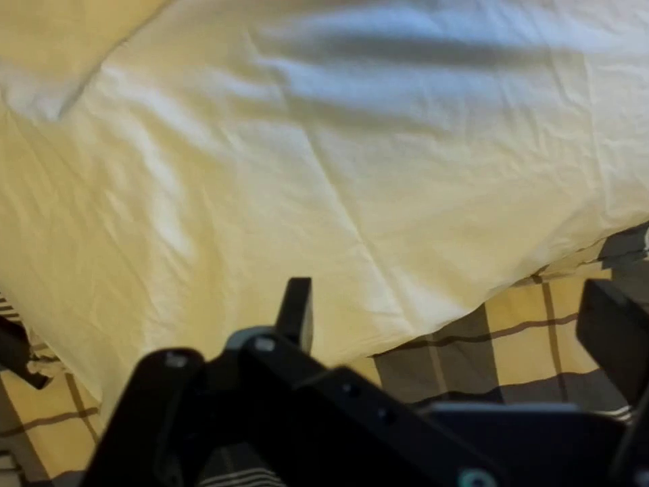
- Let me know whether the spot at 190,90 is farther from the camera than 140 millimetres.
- Yes
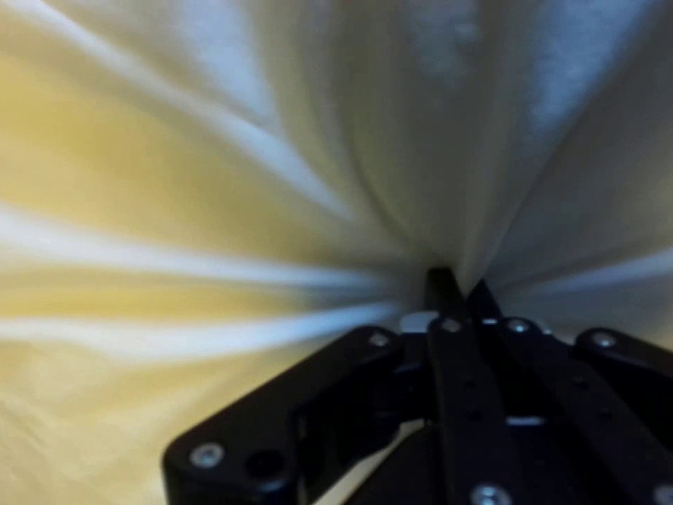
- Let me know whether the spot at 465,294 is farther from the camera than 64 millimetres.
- Yes
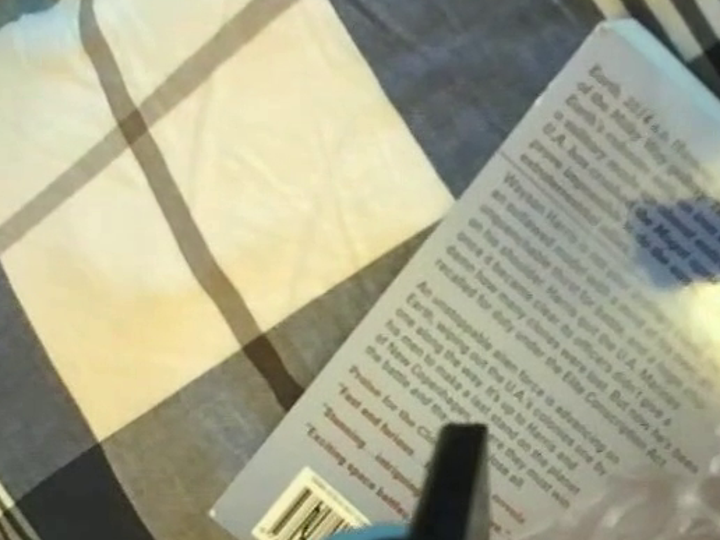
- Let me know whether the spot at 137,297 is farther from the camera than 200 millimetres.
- Yes
